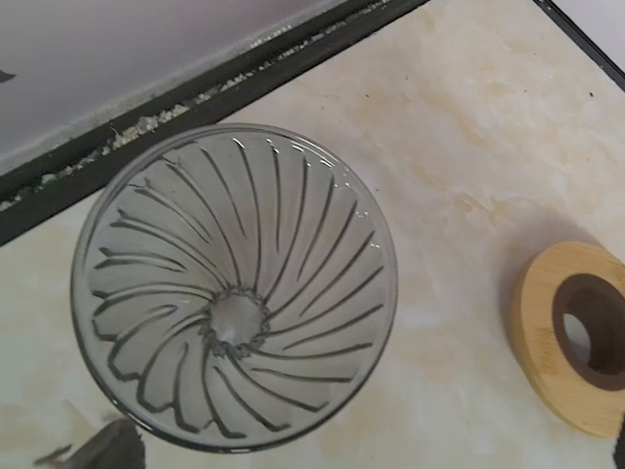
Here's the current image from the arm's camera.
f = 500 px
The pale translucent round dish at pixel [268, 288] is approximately 4 inches in width.
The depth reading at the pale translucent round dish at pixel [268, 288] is 9 inches.
